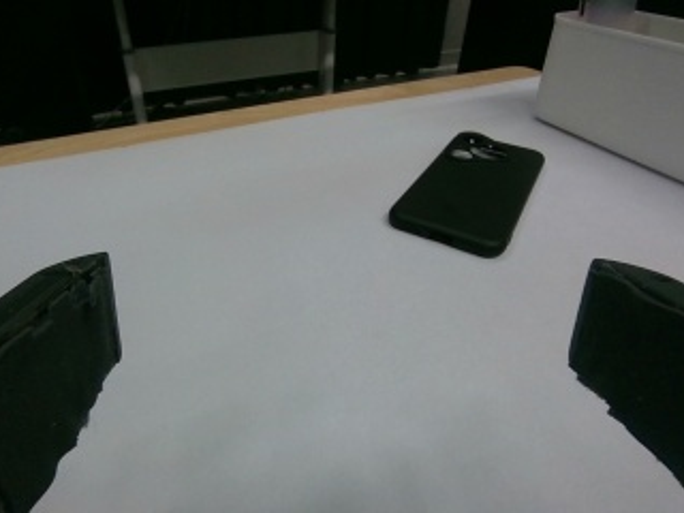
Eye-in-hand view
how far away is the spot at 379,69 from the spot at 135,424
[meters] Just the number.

2.620

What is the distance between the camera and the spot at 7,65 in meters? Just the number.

1.441

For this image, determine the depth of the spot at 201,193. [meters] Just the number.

0.336

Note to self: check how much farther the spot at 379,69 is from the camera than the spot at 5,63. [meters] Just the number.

1.112

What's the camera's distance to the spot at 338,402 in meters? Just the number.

0.203

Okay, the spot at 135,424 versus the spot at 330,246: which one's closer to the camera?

spot at 135,424

